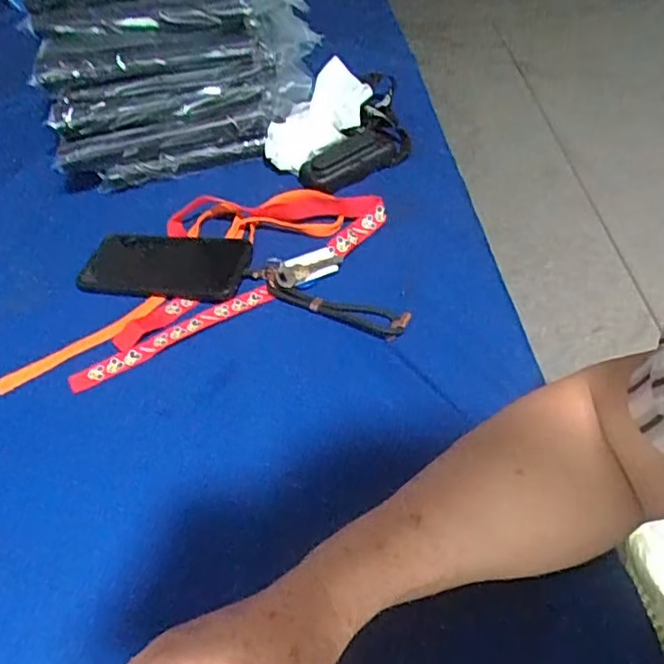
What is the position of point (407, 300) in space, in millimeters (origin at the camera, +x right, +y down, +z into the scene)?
(68, -28, 554)

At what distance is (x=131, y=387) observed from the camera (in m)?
0.517

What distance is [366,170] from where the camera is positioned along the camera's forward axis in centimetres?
69.6

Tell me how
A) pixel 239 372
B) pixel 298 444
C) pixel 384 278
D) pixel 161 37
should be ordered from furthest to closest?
1. pixel 161 37
2. pixel 384 278
3. pixel 239 372
4. pixel 298 444

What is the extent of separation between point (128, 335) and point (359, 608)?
338 mm

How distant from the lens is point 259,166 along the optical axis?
0.731 m

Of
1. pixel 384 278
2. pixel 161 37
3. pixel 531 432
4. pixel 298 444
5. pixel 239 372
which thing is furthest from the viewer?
pixel 161 37

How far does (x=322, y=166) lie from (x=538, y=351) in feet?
3.348

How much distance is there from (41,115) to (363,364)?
0.468 m

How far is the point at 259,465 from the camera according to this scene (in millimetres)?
461

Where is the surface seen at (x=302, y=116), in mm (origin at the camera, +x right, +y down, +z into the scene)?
(-34, -250, 712)

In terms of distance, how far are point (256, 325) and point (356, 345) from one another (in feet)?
0.308

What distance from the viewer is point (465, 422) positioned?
0.470 meters

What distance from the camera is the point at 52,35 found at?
2.130 ft

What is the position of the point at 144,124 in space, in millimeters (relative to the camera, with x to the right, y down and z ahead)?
(-215, -239, 704)

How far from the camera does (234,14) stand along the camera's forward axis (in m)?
0.652

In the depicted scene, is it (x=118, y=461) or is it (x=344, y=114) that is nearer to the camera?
(x=118, y=461)

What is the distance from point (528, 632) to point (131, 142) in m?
0.627

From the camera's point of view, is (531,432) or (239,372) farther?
(239,372)

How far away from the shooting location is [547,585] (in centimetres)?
37.2

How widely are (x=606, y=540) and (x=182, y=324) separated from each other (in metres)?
0.378

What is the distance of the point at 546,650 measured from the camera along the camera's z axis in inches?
13.92

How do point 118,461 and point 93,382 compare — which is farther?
point 93,382
